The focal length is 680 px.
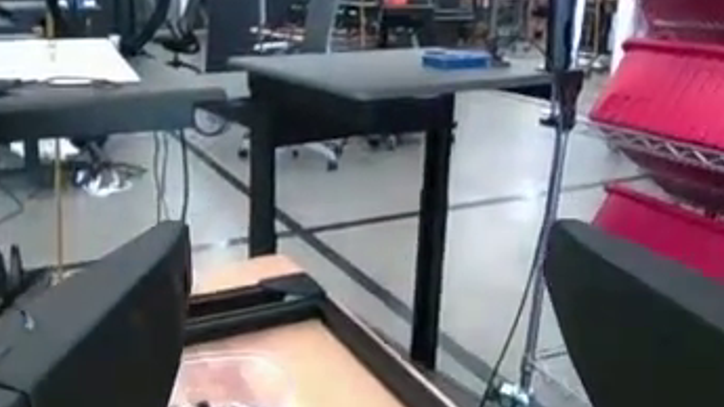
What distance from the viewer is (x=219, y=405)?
0.609 m

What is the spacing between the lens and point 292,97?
1.237m

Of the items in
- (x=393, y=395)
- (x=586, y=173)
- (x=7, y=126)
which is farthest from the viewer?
(x=586, y=173)

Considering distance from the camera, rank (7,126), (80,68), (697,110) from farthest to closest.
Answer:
(697,110)
(80,68)
(7,126)

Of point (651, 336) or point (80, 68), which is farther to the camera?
point (80, 68)

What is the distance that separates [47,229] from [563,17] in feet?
8.110

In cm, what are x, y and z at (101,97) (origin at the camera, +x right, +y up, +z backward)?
(-36.6, 14.8, -92.0)

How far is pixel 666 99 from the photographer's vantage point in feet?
4.529

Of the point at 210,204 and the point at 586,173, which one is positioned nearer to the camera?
the point at 210,204

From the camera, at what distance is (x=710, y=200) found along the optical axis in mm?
1432

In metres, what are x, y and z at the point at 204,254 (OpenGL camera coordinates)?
(-0.653, -0.208, -2.796)

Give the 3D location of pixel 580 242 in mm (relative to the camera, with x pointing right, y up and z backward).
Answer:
(31, -5, -100)

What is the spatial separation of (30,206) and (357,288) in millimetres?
1707

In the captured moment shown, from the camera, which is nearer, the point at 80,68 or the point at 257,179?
the point at 80,68

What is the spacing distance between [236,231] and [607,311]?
3009 millimetres

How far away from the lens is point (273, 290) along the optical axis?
0.801 metres

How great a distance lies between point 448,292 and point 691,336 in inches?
99.42

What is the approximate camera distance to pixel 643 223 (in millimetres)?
1507

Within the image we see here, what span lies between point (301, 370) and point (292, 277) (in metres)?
0.171

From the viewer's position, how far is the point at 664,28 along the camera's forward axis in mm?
1507

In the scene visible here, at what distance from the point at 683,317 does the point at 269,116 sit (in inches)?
49.87

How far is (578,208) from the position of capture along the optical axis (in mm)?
3404

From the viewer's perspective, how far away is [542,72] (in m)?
1.330
